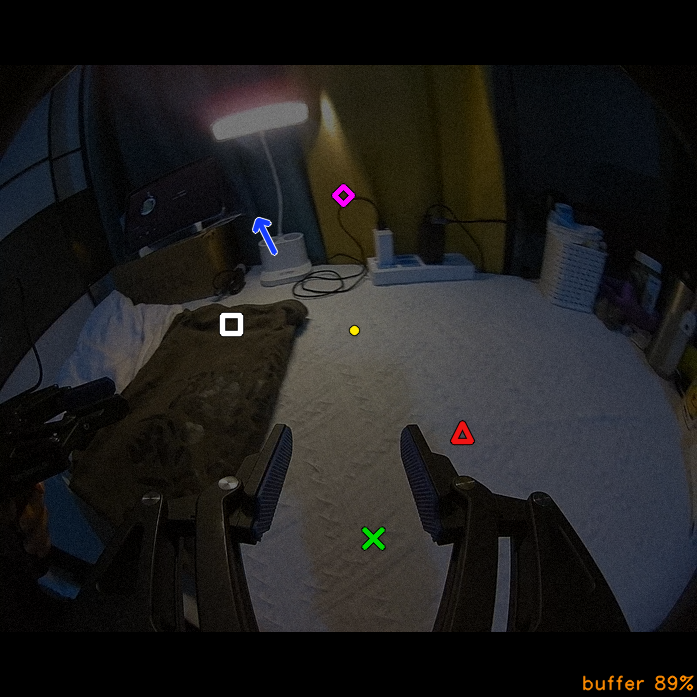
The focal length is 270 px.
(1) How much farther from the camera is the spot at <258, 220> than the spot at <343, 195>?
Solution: 76 millimetres
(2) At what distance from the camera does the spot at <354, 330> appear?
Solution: 350 millimetres
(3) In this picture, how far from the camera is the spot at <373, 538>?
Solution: 163 millimetres
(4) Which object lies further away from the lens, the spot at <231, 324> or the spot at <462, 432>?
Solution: The spot at <231, 324>
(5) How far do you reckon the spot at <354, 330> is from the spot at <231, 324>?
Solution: 177 millimetres
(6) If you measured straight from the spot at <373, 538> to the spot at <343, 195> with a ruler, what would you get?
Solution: 482 millimetres
